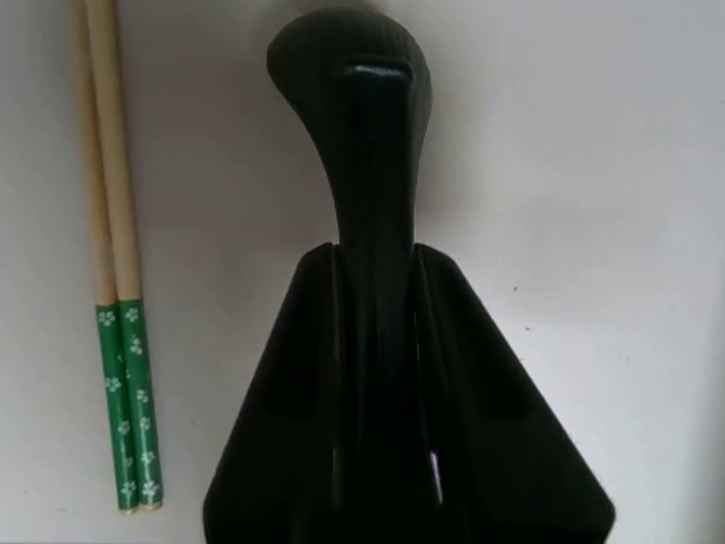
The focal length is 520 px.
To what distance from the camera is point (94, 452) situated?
7.26 inches

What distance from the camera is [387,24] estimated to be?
0.136 m

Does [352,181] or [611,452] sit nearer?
[352,181]

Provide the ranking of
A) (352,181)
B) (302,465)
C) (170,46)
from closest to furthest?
(302,465)
(352,181)
(170,46)

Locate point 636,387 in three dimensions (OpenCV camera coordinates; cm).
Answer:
(10.4, 4.4, 20.1)

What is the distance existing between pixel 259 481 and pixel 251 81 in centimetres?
13.5

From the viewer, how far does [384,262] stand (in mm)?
106

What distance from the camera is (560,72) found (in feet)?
0.588

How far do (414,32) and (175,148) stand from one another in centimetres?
8.7

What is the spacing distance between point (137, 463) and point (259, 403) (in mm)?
127

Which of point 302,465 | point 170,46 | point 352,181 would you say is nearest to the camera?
point 302,465

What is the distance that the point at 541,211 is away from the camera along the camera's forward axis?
0.612 ft

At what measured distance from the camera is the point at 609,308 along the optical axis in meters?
0.195

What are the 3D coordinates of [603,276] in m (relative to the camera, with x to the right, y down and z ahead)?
(0.087, 0.002, 0.192)

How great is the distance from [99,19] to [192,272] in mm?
86

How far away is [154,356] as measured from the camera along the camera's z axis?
0.592 ft

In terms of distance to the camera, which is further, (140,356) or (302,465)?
(140,356)

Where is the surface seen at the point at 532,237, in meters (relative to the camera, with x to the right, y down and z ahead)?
(0.060, -0.012, 0.187)

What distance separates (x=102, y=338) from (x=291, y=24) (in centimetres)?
11.8

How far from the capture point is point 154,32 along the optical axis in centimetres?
16.2

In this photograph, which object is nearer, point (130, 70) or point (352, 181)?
point (352, 181)

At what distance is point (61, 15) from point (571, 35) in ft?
0.549

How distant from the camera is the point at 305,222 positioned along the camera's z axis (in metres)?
0.178
